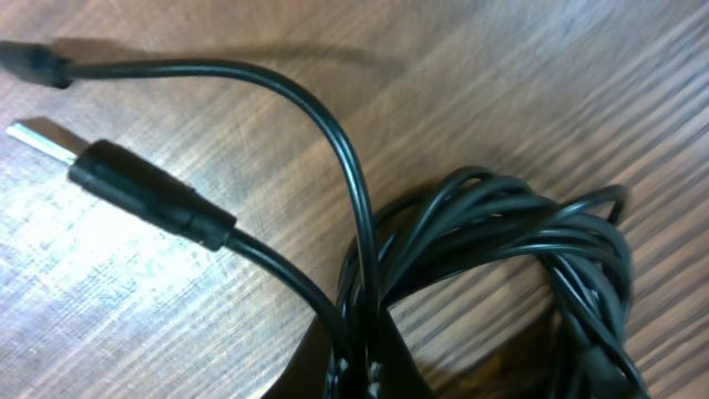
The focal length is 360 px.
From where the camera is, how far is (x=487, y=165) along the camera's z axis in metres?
0.105

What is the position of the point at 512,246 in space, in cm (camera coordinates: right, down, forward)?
(4.3, 1.3, 9.8)

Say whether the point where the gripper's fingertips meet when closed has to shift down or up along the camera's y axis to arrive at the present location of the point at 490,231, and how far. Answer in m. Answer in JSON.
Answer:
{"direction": "up", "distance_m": 0.025}

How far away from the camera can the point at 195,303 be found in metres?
0.110

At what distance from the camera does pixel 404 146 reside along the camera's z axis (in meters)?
0.104

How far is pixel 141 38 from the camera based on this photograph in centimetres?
9.5

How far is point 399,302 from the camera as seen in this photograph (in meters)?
0.110

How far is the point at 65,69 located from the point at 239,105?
0.147ft

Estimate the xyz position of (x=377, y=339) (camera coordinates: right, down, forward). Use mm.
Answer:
(5, 29, 75)

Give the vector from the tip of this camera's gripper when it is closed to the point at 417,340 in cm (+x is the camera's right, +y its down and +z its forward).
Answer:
(2.1, 1.1, 1.9)

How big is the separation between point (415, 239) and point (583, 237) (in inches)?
1.85

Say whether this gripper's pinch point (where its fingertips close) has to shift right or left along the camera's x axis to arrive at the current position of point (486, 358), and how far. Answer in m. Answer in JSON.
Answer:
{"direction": "right", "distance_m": 0.044}

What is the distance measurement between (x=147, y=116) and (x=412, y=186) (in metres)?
0.077

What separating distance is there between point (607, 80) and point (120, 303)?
0.160 m

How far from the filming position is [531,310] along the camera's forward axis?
0.373 feet

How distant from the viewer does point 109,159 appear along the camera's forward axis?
6.4 centimetres

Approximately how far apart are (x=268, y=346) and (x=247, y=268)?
0.087ft

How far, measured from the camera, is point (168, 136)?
101mm

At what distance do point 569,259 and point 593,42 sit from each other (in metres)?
0.062

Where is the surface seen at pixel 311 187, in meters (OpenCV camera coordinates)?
(-0.013, -0.004, 0.105)

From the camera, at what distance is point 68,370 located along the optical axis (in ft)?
0.368

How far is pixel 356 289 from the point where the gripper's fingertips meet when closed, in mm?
10
